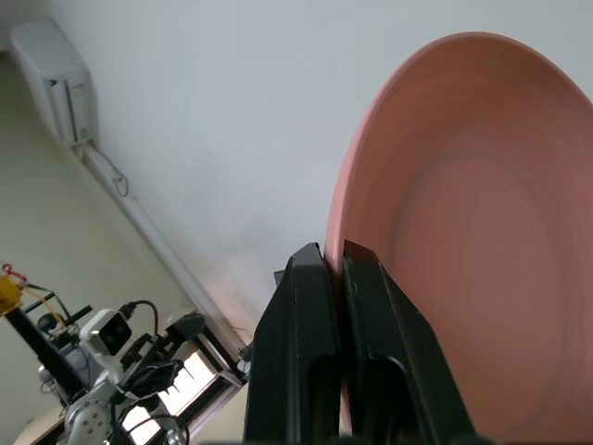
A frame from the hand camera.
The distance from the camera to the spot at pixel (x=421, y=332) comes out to 68 millimeters.
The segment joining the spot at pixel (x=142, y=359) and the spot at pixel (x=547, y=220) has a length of 476 millimeters.
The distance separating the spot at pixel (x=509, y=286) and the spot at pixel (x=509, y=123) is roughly 72 millimeters.
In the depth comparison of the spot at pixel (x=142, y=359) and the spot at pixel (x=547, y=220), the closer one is the spot at pixel (x=547, y=220).
